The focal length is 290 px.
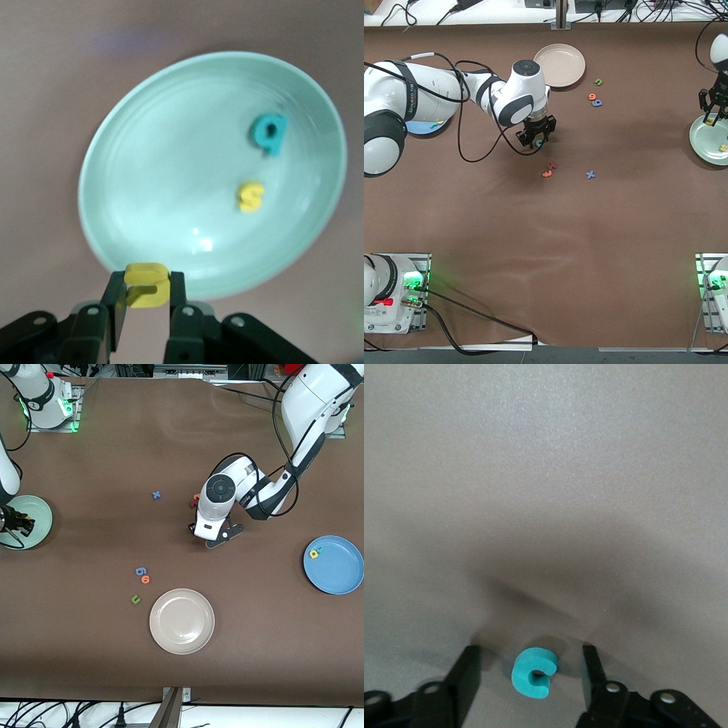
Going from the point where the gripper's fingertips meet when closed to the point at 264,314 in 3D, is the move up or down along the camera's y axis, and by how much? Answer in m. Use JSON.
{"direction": "down", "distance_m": 0.087}

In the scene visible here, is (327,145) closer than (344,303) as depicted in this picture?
Yes

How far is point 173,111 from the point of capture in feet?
0.659

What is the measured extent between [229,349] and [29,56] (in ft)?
0.608

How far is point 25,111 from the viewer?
0.602 feet

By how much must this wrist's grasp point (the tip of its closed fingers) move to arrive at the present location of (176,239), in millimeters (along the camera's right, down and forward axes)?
(13, -11, 87)

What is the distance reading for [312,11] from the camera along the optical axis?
0.195m

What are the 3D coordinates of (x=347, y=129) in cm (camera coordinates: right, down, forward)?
(13.4, -4.2, 24.2)

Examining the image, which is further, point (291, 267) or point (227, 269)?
point (291, 267)

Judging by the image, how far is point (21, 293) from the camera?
24.6 centimetres

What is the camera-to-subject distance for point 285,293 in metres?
0.319

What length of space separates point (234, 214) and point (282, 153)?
6.4 centimetres

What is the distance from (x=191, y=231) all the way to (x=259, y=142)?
0.302 feet

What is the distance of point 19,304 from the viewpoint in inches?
9.90

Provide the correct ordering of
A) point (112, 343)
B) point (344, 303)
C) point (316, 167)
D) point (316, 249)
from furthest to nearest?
point (344, 303) → point (316, 249) → point (316, 167) → point (112, 343)

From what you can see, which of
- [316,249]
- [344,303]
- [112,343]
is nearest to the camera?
[112,343]

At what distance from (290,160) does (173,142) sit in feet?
0.316

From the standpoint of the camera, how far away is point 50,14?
0.164 metres

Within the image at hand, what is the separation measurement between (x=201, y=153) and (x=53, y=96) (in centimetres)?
10.9

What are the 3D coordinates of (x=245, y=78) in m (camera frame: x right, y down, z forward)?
(0.042, -0.068, 0.196)

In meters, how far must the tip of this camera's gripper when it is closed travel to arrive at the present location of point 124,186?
0.082

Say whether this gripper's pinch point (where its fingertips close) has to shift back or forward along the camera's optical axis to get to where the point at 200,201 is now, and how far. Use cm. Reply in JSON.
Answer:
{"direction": "forward", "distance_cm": 7.6}

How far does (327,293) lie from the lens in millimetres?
334

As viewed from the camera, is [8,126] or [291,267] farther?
[291,267]

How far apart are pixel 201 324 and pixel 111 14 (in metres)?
0.172

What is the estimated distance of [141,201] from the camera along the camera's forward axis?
0.744 ft

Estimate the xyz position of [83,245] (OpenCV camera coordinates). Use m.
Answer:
(-0.082, 0.052, 0.238)
